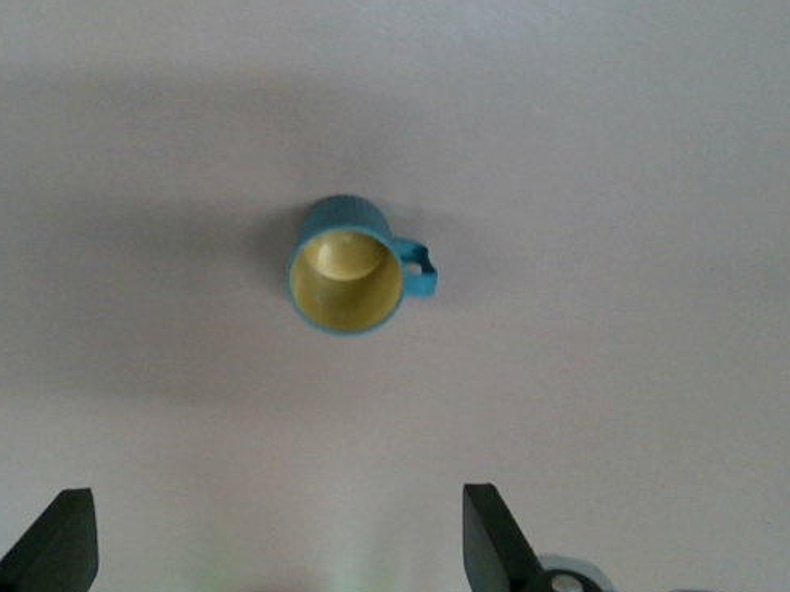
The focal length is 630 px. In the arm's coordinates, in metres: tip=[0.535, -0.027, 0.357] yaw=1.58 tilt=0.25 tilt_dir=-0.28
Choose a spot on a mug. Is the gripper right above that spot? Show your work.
Mug: at (351, 271)
Spot straight below the gripper: (333, 189)
Gap right in the picture ≈ 0.015 m
Gap up in the picture ≈ -0.068 m
Picture right, in the arm's axes = (cos(yaw), sin(yaw)) = (cos(1.58), sin(1.58)) = (-0.009, 1.000)
Picture up, in the arm's axes = (-sin(yaw), cos(yaw)) = (-1.000, -0.009)
Move = gap right × picture right + gap up × picture up = 0.015 × (-0.009, 1.000) + (-0.068) × (-1.000, -0.009) = (0.068, 0.016) m
Target = tip + move = (0.535, -0.027) + (0.068, 0.016) = (0.603, -0.011) m
Distance to move = √(0.068² + 0.016²) = 0.070 m
Lined up (within 0.02 m)? 0.070 ≥ 0.02, so no
